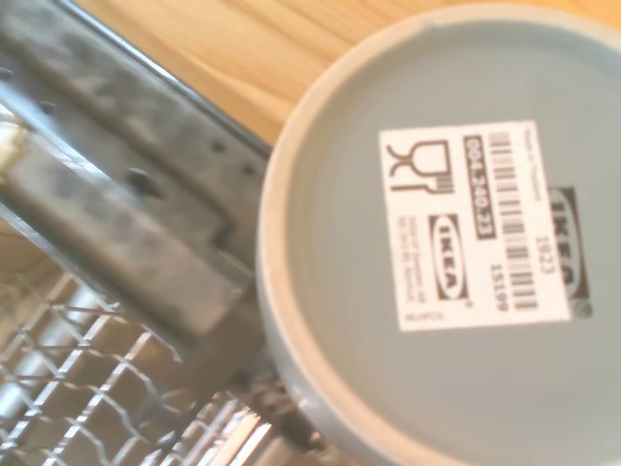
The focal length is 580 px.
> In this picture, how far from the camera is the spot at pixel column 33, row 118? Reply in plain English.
From the viewpoint of this photo, the spot at pixel column 33, row 118 is 29.4 centimeters away.
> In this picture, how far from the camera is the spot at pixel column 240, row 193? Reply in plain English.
From the viewpoint of this photo, the spot at pixel column 240, row 193 is 28.7 centimeters away.
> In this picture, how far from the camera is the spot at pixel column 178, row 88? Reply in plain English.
From the viewpoint of this photo, the spot at pixel column 178, row 88 is 30.2 centimeters away.
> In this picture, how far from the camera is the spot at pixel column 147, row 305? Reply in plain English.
From the viewpoint of this photo, the spot at pixel column 147, row 305 is 27.4 centimeters away.
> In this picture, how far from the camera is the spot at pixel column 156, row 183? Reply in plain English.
From the viewpoint of this photo, the spot at pixel column 156, row 183 is 28.9 centimeters away.
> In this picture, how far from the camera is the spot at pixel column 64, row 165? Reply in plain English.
From the viewpoint of this photo, the spot at pixel column 64, row 165 is 29.1 centimeters away.
